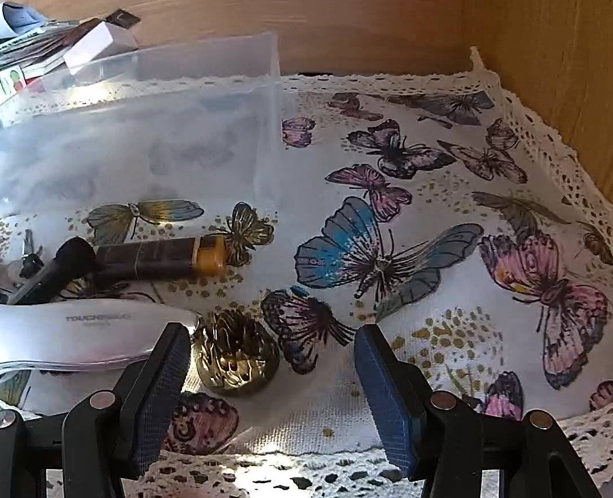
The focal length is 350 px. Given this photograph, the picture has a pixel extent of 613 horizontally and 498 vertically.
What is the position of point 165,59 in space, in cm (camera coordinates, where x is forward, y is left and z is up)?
(27.3, 12.7, 17.7)

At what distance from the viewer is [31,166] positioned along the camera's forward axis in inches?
6.86

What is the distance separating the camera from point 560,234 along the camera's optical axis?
6.55 inches

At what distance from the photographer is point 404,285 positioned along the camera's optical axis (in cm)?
15.3

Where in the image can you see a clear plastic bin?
(121, 137)

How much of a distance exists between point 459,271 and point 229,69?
270 mm

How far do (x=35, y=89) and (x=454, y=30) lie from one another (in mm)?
496

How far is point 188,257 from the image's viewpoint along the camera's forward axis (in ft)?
0.529

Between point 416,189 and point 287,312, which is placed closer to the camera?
point 287,312

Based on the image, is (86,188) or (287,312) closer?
(287,312)

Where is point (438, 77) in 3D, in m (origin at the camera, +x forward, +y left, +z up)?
(0.343, -0.153, 0.191)

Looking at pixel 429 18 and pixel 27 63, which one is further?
pixel 429 18

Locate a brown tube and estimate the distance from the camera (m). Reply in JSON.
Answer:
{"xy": [161, 257], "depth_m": 0.161}

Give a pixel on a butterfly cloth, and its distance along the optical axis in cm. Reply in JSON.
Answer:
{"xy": [393, 234], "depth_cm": 18.7}

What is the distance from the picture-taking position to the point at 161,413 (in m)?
0.074

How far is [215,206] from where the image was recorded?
0.664 feet

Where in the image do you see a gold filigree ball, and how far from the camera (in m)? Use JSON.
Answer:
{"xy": [235, 354], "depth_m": 0.123}

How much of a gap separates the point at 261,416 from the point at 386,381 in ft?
0.183

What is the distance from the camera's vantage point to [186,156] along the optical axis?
18.7 centimetres

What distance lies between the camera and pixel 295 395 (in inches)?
4.79

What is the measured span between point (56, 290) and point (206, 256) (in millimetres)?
81
